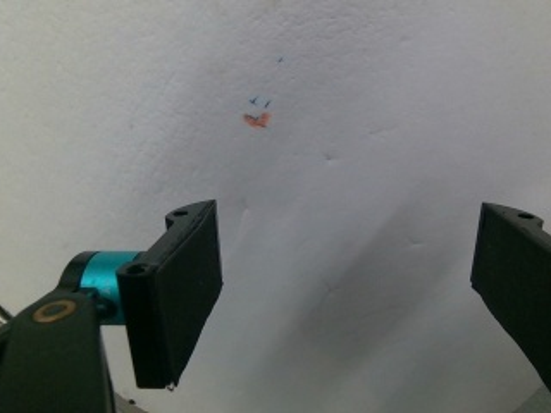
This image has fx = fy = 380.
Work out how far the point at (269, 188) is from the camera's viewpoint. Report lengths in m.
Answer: 0.137 m
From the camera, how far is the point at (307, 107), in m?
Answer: 0.130 m
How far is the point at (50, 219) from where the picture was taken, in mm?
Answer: 155 mm
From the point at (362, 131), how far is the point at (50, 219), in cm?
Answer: 12.5 cm
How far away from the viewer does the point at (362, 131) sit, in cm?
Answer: 12.7 cm
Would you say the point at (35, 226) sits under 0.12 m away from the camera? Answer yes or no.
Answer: no
